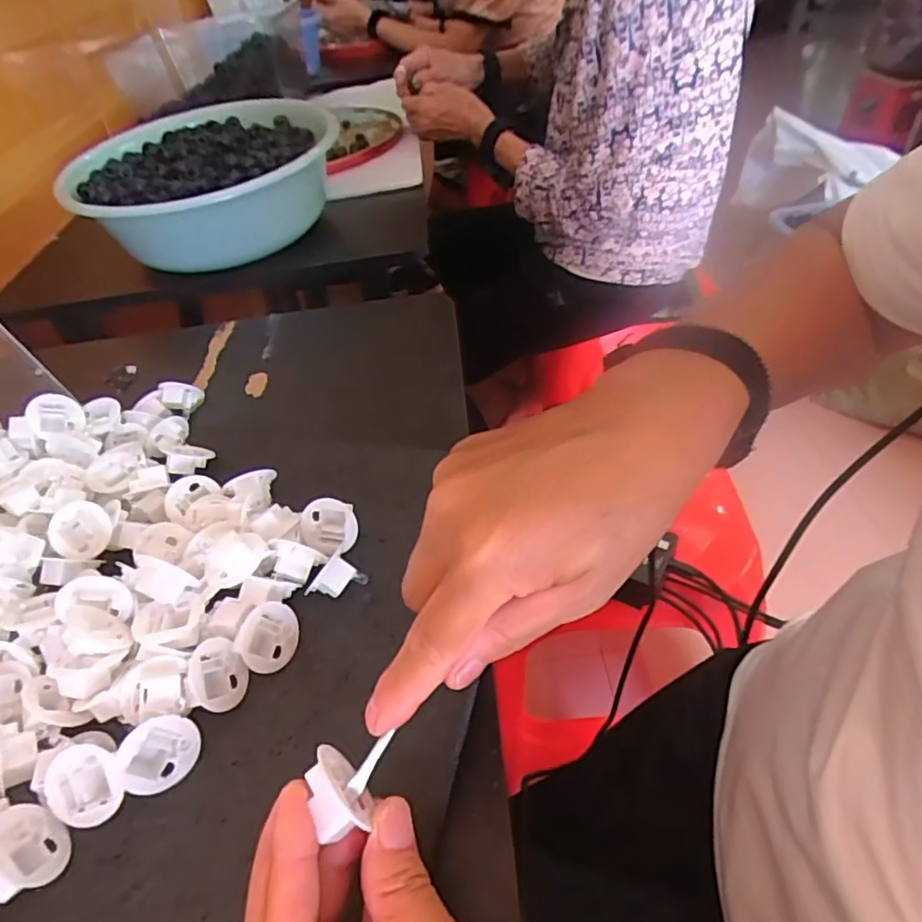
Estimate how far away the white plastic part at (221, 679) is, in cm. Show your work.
Endpoints: (217, 637), (217, 713)
Actual span ≈ 3.6 cm
Apparent span = 713 - 637 = 76 px
Focal length ≈ 600 px
Depth = focal length * actual span / apparent span = 600 * 3.6 / 76 = 28.4 cm
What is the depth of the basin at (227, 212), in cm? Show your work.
Endpoints: (55, 197), (339, 126)
Actual span ≈ 32.7 cm
Apparent span = sqrt((339 - 55)^2 + (197 - 126)^2) = 293 px
Depth = focal length * actual span / apparent span = 600 * 32.7 / 293 = 67.0 cm
